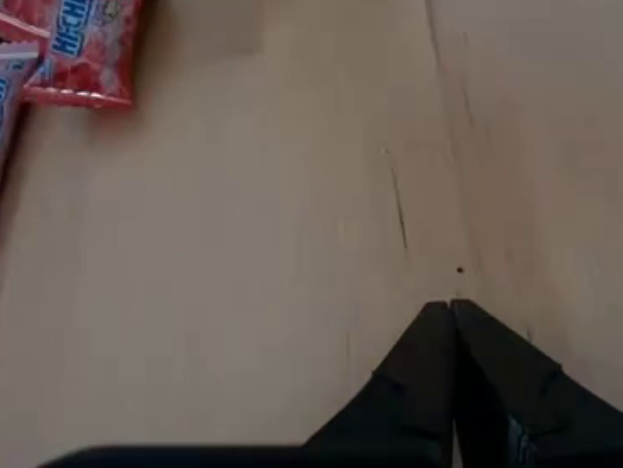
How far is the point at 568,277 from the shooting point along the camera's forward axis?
0.11m

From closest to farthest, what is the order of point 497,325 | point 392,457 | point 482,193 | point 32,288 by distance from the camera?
point 392,457 → point 497,325 → point 482,193 → point 32,288

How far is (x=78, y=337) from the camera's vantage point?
13.0 centimetres

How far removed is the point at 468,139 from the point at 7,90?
0.12 m

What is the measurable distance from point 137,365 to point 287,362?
33mm

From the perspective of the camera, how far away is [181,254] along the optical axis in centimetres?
13.2

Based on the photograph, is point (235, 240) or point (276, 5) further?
point (276, 5)

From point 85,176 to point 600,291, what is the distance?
12.7 centimetres

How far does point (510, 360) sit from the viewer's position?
0.07 meters

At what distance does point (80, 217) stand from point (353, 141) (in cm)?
7.0

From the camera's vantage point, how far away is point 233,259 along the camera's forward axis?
5.04 inches

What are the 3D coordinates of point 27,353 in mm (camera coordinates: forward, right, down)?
(132, -62, 27)

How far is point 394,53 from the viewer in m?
0.14

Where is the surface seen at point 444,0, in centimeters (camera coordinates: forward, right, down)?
(14.5, 3.6, -6.4)

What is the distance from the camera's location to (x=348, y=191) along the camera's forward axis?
0.419 feet

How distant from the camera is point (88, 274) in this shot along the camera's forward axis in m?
0.14

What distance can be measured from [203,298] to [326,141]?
1.85 inches

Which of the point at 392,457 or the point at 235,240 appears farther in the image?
the point at 235,240

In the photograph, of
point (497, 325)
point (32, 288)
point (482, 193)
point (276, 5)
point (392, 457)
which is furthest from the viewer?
point (276, 5)

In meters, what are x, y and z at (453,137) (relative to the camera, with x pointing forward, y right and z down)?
(0.126, 0.034, -0.023)

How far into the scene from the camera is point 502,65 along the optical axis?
0.431 ft

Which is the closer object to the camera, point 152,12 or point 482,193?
point 482,193

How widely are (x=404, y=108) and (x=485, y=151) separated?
0.02 meters
